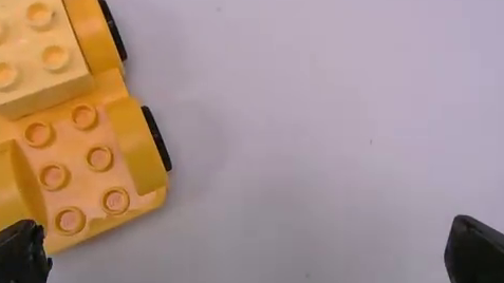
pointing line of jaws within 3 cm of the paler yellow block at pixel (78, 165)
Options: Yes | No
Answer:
No
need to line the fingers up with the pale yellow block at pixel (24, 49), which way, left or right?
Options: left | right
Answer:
left
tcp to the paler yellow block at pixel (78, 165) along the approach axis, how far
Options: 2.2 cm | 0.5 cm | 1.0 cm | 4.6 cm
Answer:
4.6 cm
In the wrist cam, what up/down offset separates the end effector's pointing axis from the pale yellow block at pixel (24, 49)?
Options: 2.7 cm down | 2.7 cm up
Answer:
2.7 cm up
